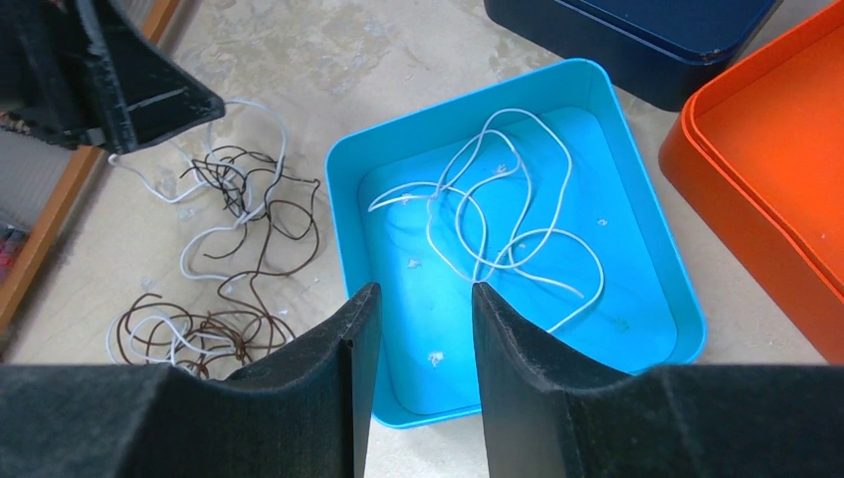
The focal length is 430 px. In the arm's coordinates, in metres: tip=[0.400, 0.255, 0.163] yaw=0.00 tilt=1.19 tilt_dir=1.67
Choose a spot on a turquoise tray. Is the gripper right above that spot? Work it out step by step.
Turquoise tray: pixel (341, 199)
Where the gripper would land: (485, 329)
Offset right in the image ≈ -0.090 m
Offset up in the image ≈ 0.086 m
Image right, in the arm's axes = (cos(yaw), sin(yaw)) = (cos(0.00), sin(0.00)) = (1.000, 0.000)
Image up, in the arm's axes = (-sin(yaw), cos(yaw)) = (0.000, 1.000)
Move = offset right · image right + offset up · image up = -0.090 · (1.000, 0.000) + 0.086 · (0.000, 1.000) = (-0.090, 0.086) m
New position = tip + move = (0.400, 0.255) + (-0.090, 0.086) = (0.310, 0.341) m
Distance to move = √((-0.090)² + 0.086²) = 0.124 m
Lined up (within 0.02 m)? 0.124 ≥ 0.02, so no
